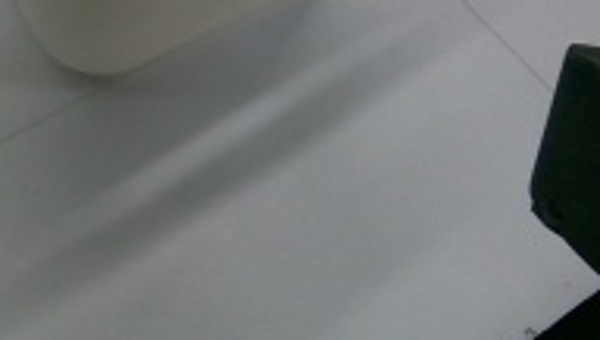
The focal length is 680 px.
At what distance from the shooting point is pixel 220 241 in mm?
166

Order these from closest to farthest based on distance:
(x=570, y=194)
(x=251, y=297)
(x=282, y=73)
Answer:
(x=570, y=194), (x=251, y=297), (x=282, y=73)

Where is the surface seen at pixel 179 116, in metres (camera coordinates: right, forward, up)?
(-0.032, 0.176, 0.014)

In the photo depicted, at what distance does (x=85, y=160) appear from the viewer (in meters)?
0.17

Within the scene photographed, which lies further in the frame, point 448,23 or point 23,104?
point 448,23

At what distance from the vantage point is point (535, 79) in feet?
0.66

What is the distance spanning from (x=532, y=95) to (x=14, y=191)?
0.457 feet

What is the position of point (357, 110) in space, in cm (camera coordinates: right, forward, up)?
(1.4, 18.6, 1.6)

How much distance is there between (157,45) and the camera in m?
0.17

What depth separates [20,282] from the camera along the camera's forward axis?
152mm

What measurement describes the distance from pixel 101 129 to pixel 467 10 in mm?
109

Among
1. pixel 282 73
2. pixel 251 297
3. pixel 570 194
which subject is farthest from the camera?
pixel 282 73

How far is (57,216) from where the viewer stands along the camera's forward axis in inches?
6.29

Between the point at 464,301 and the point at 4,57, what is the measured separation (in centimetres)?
13.2

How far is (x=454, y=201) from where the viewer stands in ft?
0.59

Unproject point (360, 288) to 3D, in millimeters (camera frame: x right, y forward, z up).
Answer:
(13, 168, -28)

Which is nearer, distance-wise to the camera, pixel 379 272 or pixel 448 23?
pixel 379 272

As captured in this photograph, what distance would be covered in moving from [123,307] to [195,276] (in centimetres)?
1.8

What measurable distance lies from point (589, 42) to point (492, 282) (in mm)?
79

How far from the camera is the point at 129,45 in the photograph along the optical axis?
0.16 m

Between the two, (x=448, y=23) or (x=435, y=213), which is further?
(x=448, y=23)

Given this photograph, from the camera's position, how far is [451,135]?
0.617ft
